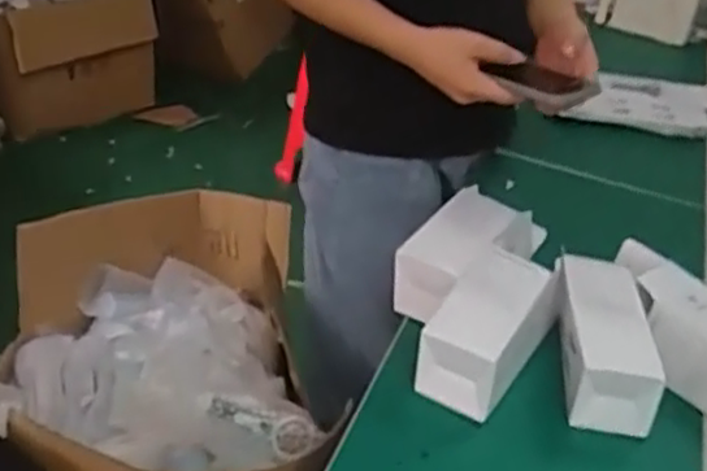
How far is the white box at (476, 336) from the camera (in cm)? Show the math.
Opposite edges: (535, 262), (438, 403)
Physical span ≈ 16.8 cm
Span in the image = √((535 - 438)² + (403 - 262)²) = 171 px
Focal length ≈ 850 px
Depth = focal length · physical span / span in the image = 850 · 16.8 / 171 = 83.5 cm
